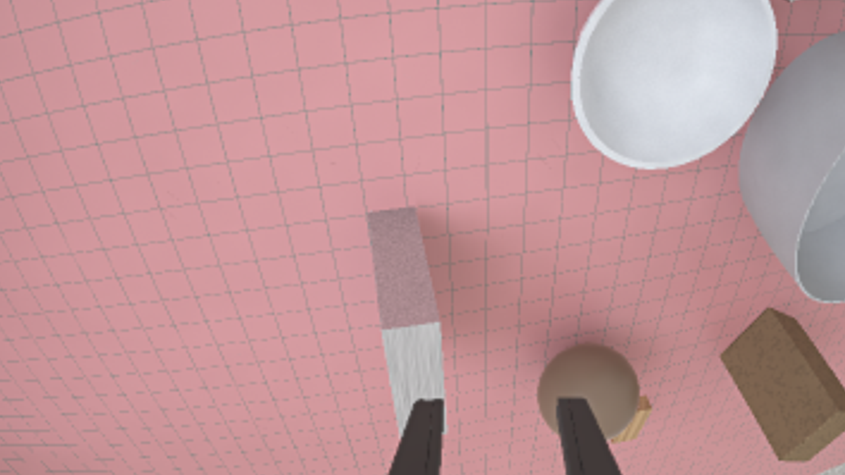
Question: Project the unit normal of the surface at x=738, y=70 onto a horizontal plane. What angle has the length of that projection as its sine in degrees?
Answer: 57°

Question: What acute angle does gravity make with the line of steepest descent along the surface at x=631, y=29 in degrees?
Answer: 90°

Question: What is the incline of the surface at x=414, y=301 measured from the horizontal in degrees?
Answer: 90°

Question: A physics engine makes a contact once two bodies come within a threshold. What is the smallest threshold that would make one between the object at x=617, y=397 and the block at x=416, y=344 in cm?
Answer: 6.8 cm

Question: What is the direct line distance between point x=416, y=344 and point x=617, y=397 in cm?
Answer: 13.5 cm

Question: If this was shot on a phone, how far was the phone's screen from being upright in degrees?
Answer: 50°

